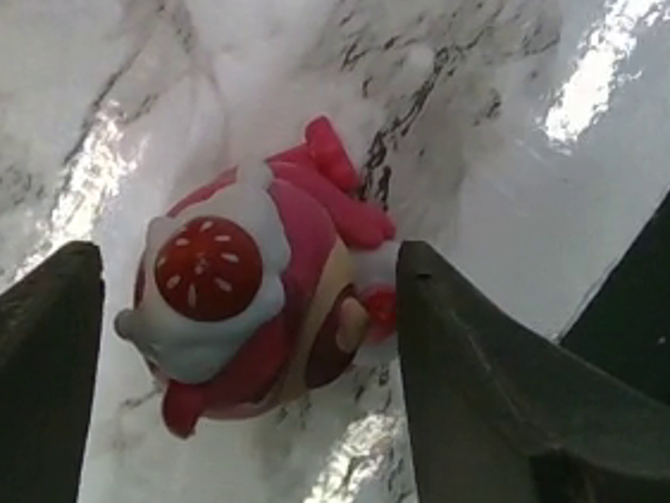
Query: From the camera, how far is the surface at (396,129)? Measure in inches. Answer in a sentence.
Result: The surface at (396,129) has a depth from the camera of 6.8 inches.
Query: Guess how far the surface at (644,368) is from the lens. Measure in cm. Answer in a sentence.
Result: The depth of the surface at (644,368) is 18.2 centimeters.
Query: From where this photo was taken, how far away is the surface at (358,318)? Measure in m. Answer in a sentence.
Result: The surface at (358,318) has a depth from the camera of 0.137 meters.
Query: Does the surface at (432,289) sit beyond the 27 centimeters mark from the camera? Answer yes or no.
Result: No
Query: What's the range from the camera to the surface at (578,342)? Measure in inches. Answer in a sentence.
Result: The surface at (578,342) sits 7.1 inches from the camera.
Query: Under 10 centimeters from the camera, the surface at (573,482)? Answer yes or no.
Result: Yes
